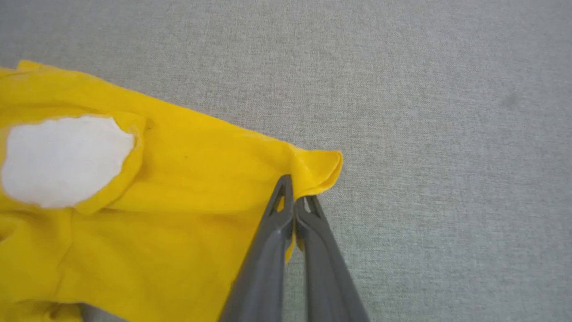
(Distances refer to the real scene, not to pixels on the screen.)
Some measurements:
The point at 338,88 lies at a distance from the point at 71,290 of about 18 cm.
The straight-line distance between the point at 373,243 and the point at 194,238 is 9 cm.
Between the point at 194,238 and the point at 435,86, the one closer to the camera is the point at 194,238.
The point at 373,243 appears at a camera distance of 12 cm.
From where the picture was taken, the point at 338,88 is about 15 cm away.
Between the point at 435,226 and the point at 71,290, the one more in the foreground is the point at 71,290.
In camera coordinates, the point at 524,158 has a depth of 15 cm.
